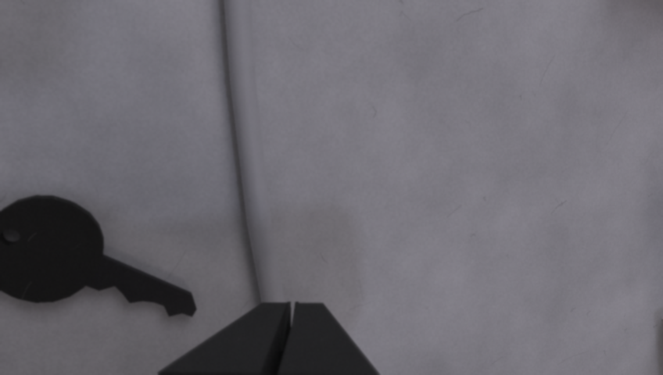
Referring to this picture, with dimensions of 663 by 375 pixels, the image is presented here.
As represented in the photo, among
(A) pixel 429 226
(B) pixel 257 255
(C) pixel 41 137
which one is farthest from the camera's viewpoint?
(A) pixel 429 226

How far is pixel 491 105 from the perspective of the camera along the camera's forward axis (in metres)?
0.166

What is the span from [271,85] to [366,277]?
0.068 m

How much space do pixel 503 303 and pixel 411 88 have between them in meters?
0.089

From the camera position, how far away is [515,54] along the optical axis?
0.166 metres

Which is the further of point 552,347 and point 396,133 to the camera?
point 552,347

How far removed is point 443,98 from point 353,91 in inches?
1.26

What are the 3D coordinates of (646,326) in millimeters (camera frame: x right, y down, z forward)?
(140, 62, 221)

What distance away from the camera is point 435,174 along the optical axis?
0.532ft

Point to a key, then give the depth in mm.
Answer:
(71, 258), 121 mm

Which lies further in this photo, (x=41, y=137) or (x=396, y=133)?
(x=396, y=133)

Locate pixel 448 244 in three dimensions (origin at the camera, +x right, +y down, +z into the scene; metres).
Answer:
(0.040, 0.019, 0.170)

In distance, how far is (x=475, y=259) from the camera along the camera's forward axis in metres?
0.176

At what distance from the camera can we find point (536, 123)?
0.574ft

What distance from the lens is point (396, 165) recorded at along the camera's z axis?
6.14 inches

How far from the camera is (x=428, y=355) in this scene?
0.175m

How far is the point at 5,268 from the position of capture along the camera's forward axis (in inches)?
4.58

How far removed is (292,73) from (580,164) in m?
0.118
